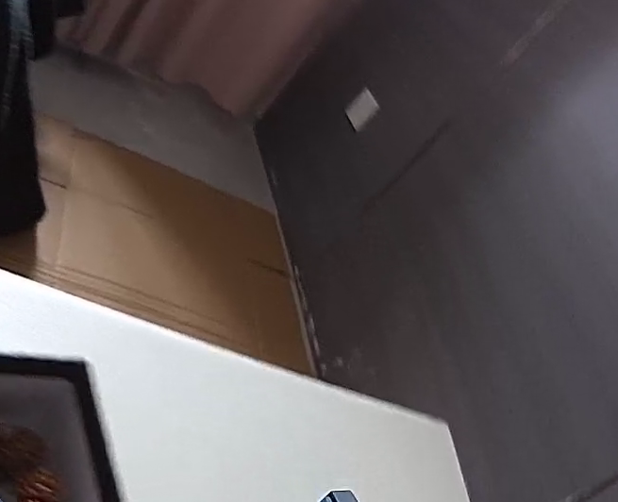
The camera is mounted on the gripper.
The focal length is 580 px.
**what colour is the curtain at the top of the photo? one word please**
pink

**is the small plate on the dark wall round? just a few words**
no, it's four-sided

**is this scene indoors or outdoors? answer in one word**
indoors

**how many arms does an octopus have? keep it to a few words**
it has eight arms

**Which one is closer to the lens, the black box at pixel [102, 446] or pixel [529, 48], in this image?**
the black box at pixel [102, 446]

